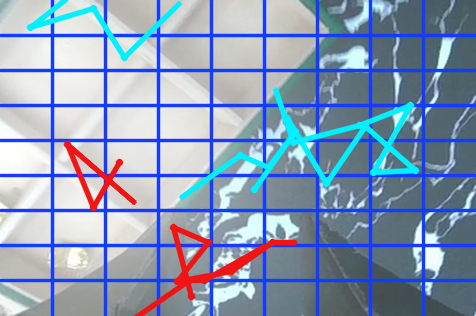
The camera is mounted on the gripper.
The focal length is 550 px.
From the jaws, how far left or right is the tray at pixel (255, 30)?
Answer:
right by 0.5 centimeters
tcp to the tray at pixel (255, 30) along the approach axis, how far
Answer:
8.2 centimeters
